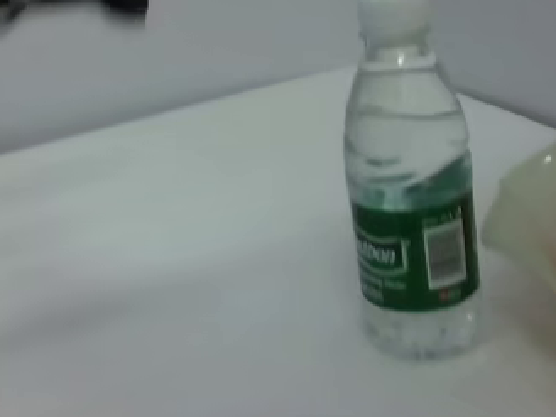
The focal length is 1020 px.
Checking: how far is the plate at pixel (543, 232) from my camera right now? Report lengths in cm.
53.7 centimeters
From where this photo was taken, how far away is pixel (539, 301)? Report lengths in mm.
542 millimeters
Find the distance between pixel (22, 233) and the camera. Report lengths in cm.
72.1 centimeters
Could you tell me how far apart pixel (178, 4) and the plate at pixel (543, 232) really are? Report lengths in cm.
48.8 centimeters
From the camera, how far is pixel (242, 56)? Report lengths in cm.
95.9 centimeters
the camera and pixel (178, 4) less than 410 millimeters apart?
No
